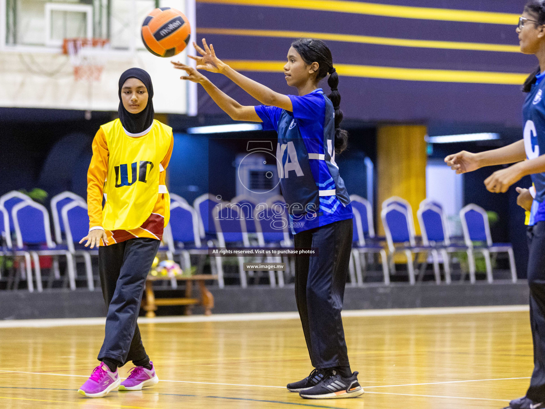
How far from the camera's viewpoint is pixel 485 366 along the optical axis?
8.26 m

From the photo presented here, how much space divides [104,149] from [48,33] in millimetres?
12665

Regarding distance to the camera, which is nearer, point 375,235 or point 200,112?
point 200,112

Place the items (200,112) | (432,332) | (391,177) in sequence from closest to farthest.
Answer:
(432,332) < (200,112) < (391,177)

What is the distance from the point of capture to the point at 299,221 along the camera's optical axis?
20.8 ft

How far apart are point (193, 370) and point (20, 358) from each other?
4.83 ft

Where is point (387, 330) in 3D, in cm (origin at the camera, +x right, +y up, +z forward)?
(95, -104, 1326)

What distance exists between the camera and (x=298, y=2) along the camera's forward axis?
70.2ft

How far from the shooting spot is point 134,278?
6458 mm

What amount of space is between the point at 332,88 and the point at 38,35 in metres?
12.9

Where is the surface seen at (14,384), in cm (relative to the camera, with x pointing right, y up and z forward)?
(-109, -76, 681)

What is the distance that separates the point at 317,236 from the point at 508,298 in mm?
14609

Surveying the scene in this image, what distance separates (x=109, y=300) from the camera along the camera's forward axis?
6711mm

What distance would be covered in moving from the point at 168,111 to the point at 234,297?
3.17 m

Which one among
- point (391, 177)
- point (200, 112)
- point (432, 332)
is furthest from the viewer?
point (391, 177)

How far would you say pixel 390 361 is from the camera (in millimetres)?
8730

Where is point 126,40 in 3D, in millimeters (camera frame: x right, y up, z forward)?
(-1781, 2002, 19615)

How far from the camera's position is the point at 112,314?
634cm

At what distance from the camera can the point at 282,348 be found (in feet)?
34.6

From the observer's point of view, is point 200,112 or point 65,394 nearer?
point 65,394

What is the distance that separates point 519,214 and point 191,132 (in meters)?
6.50

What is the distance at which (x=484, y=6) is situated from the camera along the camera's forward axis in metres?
23.3

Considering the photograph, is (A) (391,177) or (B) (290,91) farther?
(A) (391,177)
